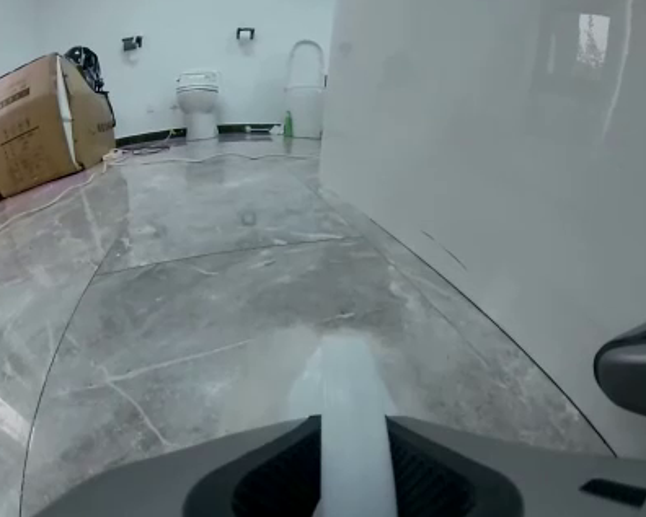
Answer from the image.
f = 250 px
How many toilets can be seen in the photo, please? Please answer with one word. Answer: One
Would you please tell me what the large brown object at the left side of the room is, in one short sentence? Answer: It is a cardboard box.
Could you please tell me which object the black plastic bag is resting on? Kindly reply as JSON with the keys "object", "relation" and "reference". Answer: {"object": "black plastic bag", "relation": "on", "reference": "cardboard box"}
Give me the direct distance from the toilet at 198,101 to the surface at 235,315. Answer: About 218.9 centimeters.
